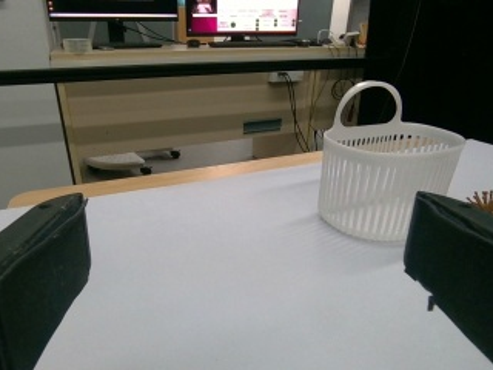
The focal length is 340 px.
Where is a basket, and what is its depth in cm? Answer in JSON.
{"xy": [390, 159], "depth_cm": 28.6}
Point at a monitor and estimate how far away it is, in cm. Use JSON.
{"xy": [234, 19], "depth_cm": 169.6}
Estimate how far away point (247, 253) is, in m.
0.313
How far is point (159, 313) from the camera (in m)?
0.246
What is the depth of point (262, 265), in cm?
29.7
